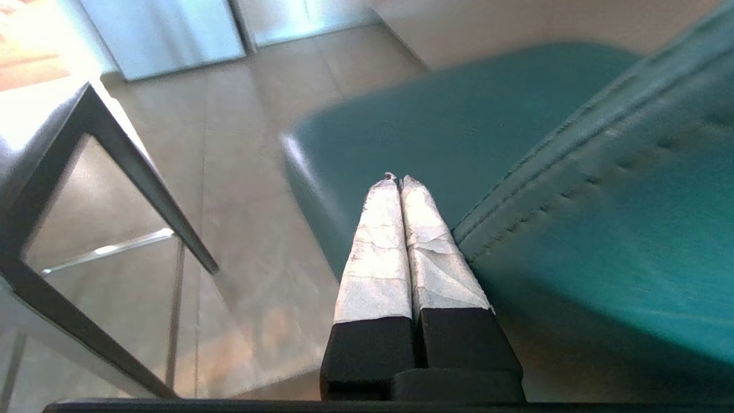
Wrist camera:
In the real scene, the point at [50, 361] and the point at [88, 273] are separated by twenty-seven centimetres, point to point.
Seen from the camera, the point at [208, 351] lies at a depth of ninety centimetres.
The real-world distance between the point at [278, 183] and the point at [295, 82] is approximately seventy-three centimetres.
